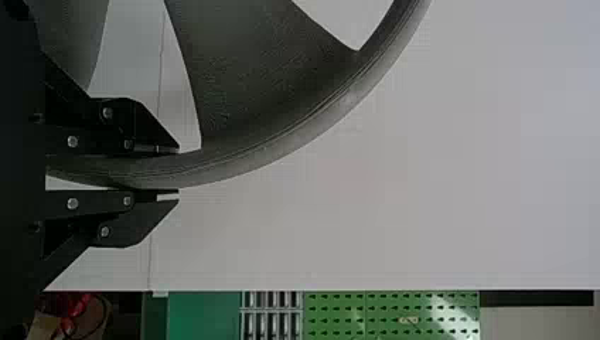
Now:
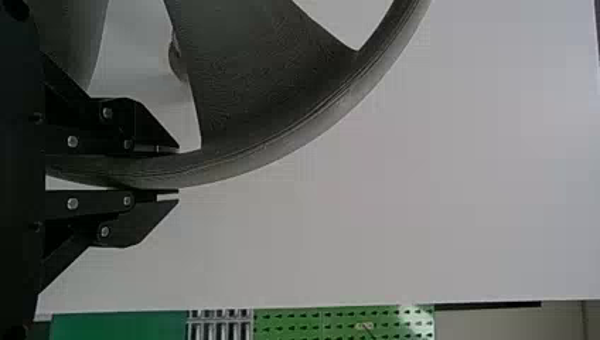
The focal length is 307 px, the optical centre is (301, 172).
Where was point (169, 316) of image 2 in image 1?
[228, 304]
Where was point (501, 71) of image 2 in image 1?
[580, 62]
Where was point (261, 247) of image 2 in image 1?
[350, 233]
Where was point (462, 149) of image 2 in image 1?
[540, 140]
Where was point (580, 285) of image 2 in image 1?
out of view
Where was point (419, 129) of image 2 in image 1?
[497, 122]
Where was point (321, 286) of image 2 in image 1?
[407, 271]
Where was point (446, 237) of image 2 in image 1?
[526, 225]
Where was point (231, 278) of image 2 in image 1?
[324, 262]
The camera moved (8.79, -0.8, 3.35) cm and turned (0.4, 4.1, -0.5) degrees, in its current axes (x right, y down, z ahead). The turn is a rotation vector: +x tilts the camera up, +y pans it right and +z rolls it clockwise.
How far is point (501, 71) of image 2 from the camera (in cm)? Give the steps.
In image 1: (580, 62)
Lens distortion: small
Without the rotation = (580, 62) rotated by (-0.4, -4.1, 0.5) degrees = (543, 73)
Parallax in x = 543 − 501 = 42 px
Pixels from centre = 543 − 301 = 242 px
Depth = (focal length × move right − pixels from centre × move ahead) / parallax = (307 × 8.79 − 242 × 3.35) / 42 = (2698.53 − 810.7) / 42 = 1887.83 / 42 = 44.9 cm
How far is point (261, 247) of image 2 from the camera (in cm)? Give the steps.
In image 1: (350, 233)
Lens distortion: small
Without the rotation = (350, 233) rotated by (-0.4, -4.1, 0.5) degrees = (327, 235)
Parallax in x = 327 − 261 = 66 px
Pixels from centre = 327 − 301 = 26 px
Depth = (focal length × move right − pixels from centre × move ahead) / parallax = (307 × 8.79 − 26 × 3.35) / 66 = (2698.53 − 87.1) / 66 = 2611.43 / 66 = 39.6 cm
